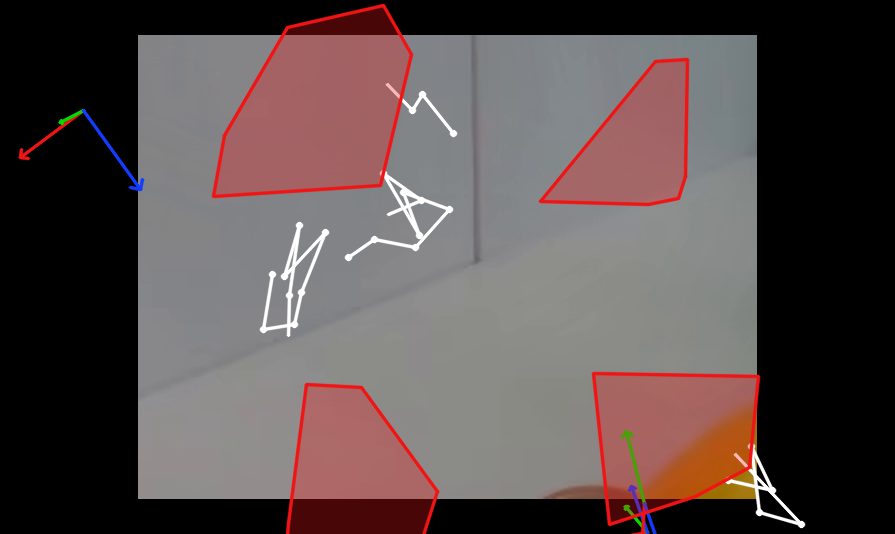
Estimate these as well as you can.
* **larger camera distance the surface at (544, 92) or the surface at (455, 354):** The surface at (544, 92).
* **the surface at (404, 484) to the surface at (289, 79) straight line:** 19.8 centimetres.
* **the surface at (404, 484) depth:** 49.0 centimetres.
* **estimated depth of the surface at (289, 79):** 58.9 centimetres.
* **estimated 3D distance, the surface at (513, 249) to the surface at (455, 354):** 15.2 centimetres.
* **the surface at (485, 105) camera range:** 70.1 centimetres.
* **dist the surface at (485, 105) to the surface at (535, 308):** 11.3 centimetres.
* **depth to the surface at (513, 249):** 75.1 centimetres.
